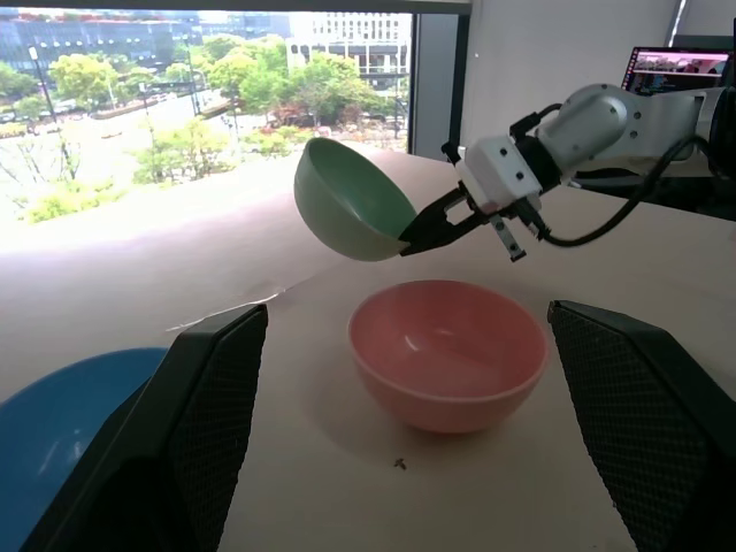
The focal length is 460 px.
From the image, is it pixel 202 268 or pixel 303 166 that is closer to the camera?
pixel 303 166

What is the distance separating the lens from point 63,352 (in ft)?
1.159

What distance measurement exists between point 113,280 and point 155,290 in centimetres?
5.7

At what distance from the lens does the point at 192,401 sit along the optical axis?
0.208 ft

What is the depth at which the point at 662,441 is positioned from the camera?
6.6 cm

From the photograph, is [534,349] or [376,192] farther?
[376,192]

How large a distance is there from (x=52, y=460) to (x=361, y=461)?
0.582 feet

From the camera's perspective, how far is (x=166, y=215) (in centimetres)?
60.7

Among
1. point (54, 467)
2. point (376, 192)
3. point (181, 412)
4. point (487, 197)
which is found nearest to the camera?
point (181, 412)

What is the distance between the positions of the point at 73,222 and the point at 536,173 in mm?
579

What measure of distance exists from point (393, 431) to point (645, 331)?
0.724 feet

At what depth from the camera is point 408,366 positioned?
1.056 ft

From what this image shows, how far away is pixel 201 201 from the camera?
25.76 inches

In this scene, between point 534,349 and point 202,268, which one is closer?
point 534,349

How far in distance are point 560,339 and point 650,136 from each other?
29.4cm

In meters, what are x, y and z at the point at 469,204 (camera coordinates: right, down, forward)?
(0.075, -0.055, 0.335)

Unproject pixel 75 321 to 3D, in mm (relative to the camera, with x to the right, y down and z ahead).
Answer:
(-254, 36, 394)

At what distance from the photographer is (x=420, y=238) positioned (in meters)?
0.362

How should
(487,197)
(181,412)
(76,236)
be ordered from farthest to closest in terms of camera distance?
(76,236)
(487,197)
(181,412)

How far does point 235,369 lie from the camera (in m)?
0.080

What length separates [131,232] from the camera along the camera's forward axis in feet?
1.844

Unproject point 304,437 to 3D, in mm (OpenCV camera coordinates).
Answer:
(-38, 95, 274)

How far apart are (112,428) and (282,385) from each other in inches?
10.08
